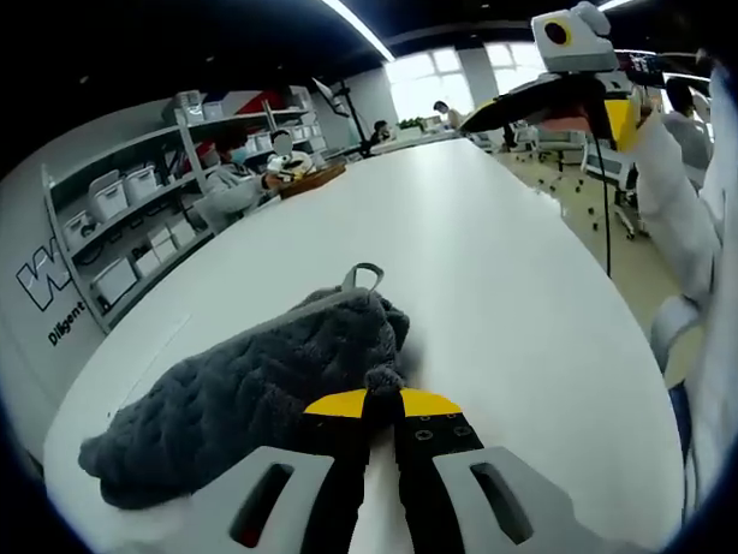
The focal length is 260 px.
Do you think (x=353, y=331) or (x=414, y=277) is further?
(x=414, y=277)

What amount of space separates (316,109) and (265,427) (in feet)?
20.367

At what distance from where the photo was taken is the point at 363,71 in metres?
4.524

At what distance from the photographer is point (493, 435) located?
0.104m

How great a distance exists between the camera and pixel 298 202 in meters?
0.902

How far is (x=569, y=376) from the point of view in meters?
0.109

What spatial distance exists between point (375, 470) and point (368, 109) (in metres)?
6.328

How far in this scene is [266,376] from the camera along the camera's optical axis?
121mm

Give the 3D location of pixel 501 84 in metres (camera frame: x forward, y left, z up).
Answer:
(3.853, -2.899, 4.294)

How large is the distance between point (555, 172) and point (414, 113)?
3.554 metres

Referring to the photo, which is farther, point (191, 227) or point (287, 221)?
point (191, 227)

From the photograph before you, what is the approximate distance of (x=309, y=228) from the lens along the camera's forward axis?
0.530m

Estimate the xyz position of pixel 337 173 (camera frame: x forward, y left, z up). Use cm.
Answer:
(124.3, 16.9, 53.7)

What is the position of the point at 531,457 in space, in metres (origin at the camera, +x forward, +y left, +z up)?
(0.084, -0.081, -0.091)

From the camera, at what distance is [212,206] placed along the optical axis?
1311 millimetres

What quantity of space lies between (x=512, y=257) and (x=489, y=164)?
0.504m

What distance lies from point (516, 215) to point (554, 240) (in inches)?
3.43

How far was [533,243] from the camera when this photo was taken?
235 millimetres

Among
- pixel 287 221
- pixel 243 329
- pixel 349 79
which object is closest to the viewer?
pixel 243 329

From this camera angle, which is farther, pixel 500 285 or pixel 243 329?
pixel 243 329

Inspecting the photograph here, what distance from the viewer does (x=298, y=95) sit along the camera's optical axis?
12.449 feet

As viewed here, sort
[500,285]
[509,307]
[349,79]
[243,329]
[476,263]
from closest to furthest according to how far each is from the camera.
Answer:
[509,307]
[500,285]
[476,263]
[243,329]
[349,79]

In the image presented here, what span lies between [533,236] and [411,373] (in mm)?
213
